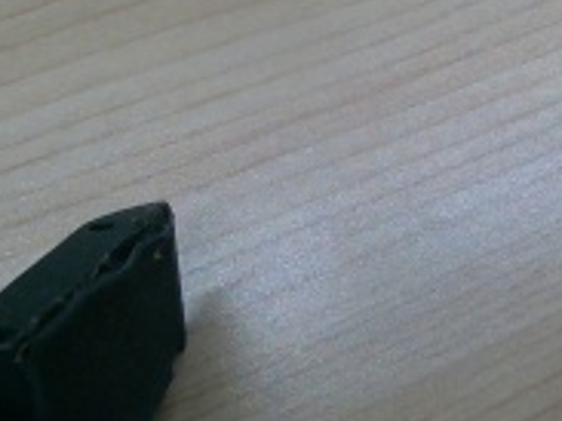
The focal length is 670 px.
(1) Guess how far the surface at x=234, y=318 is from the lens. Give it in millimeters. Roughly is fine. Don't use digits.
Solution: one hundred five millimetres
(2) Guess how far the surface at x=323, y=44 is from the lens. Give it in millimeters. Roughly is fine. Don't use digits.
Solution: one hundred twenty-seven millimetres
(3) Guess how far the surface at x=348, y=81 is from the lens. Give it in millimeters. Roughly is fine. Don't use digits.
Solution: one hundred twenty-three millimetres
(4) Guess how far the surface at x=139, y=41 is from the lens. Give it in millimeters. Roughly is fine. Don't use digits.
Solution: one hundred thirty-four millimetres
